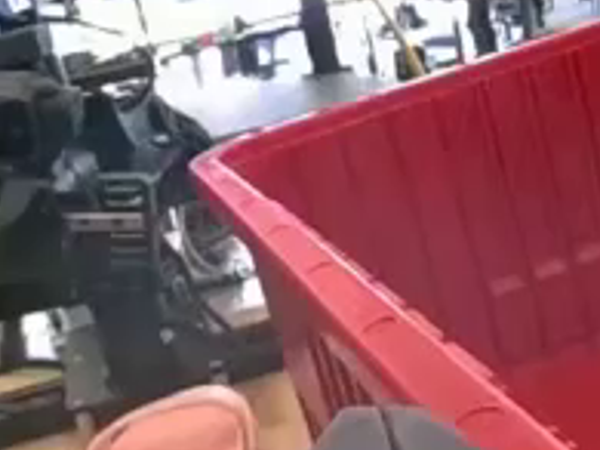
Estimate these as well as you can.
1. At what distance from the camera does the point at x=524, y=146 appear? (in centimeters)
~63.5 centimeters
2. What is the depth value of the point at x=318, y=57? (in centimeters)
~160.7 centimeters
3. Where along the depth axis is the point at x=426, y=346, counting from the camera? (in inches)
~8.4 inches
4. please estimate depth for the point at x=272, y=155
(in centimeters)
~59.7 centimeters
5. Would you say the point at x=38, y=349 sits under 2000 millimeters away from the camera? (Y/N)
Y
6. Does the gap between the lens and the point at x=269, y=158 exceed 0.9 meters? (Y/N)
N
